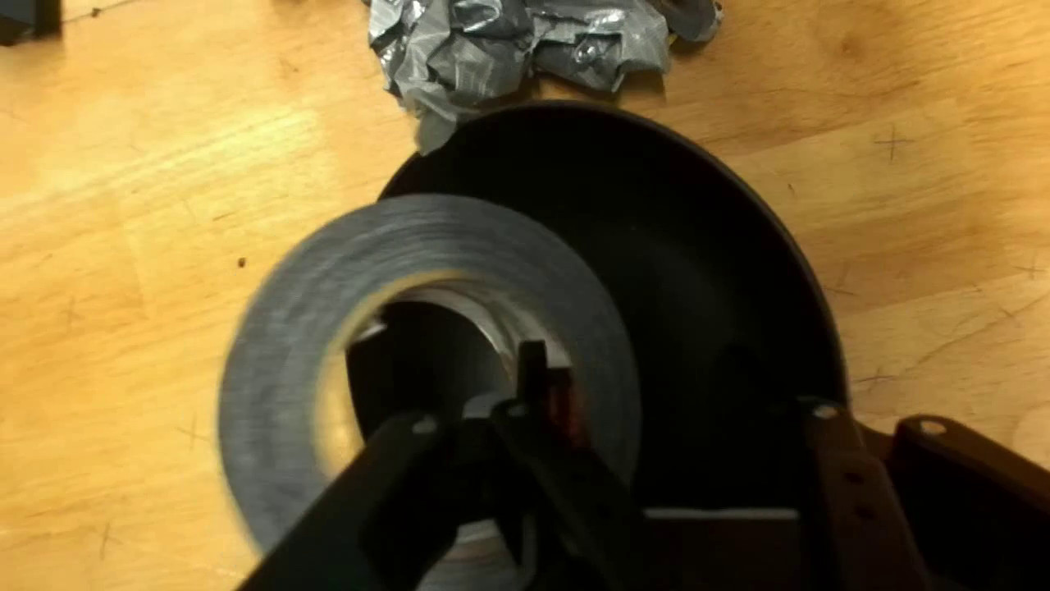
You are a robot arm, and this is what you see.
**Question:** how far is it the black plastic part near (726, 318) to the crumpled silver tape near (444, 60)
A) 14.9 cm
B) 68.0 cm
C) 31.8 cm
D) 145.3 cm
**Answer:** A

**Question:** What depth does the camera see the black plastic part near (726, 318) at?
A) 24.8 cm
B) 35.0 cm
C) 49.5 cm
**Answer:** A

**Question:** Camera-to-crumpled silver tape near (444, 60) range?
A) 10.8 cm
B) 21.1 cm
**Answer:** B

